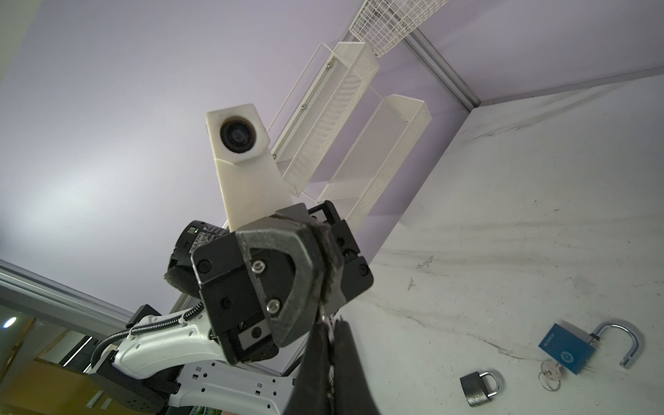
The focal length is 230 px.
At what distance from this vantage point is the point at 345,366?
2.69 inches

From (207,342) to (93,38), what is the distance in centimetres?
63.7

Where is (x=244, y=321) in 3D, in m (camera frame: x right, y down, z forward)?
(-0.050, 0.068, 0.141)

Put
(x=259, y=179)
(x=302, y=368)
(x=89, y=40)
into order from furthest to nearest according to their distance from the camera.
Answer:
(x=89, y=40) → (x=259, y=179) → (x=302, y=368)

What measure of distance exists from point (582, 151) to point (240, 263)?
0.525 metres

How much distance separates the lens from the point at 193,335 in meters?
0.286

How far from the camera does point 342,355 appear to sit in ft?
0.237

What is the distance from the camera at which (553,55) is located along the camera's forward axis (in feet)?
1.452

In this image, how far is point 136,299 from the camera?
2.081 ft

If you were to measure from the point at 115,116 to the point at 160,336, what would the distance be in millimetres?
490

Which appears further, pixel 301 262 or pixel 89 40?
pixel 89 40

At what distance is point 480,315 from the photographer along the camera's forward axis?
37.2 centimetres

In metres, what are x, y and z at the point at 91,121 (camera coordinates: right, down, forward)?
(-0.536, -0.168, 0.526)

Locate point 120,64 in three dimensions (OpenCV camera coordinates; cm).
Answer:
(-45.9, -28.2, 51.3)

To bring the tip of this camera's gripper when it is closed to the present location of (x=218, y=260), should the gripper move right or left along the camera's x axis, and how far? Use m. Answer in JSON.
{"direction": "left", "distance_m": 0.062}

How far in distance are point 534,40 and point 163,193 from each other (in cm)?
86.2

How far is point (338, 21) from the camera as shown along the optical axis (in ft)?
1.879

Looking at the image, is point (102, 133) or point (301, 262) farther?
point (102, 133)

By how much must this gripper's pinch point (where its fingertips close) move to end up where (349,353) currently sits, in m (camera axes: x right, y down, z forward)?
(0.008, -0.005, -0.020)

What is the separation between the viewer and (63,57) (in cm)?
49.3

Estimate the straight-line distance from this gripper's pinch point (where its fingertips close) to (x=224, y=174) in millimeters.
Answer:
107

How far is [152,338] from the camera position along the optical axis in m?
0.318

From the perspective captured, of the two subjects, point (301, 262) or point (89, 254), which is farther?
point (89, 254)

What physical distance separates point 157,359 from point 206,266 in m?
0.282

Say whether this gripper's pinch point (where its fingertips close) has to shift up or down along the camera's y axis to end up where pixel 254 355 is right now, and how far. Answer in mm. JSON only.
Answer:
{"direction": "down", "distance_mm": 37}

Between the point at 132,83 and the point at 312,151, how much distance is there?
434mm

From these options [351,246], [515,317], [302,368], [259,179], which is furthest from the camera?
[515,317]
